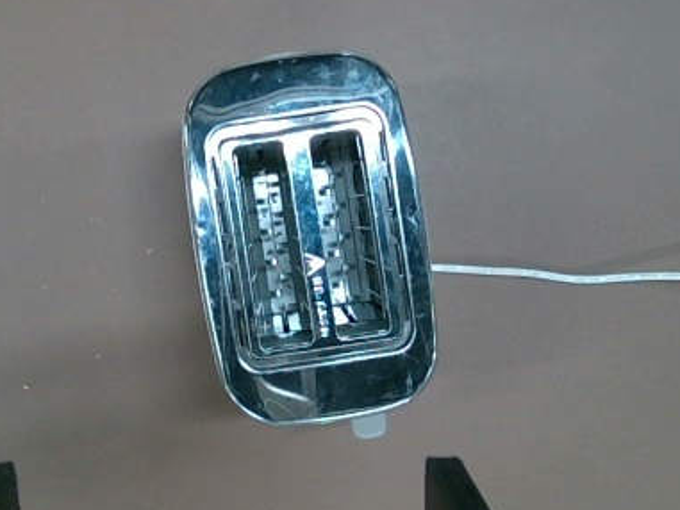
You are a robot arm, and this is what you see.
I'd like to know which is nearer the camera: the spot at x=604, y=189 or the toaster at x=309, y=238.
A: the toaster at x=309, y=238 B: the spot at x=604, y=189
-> A: the toaster at x=309, y=238
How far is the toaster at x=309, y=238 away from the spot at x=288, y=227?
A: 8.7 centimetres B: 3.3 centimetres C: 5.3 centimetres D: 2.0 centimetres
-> B: 3.3 centimetres
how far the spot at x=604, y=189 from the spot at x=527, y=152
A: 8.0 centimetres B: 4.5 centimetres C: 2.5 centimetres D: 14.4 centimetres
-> A: 8.0 centimetres
